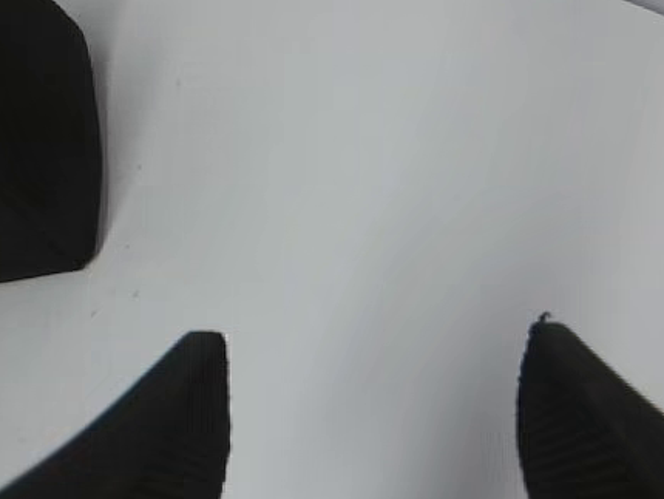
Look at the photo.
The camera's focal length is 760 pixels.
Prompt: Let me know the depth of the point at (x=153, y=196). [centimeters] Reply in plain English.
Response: The camera is 48.3 cm from the point at (x=153, y=196).

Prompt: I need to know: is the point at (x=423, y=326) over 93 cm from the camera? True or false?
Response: False

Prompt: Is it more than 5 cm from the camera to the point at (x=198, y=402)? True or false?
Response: True

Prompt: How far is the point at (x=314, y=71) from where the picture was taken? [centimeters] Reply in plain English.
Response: About 49.8 cm from the camera.

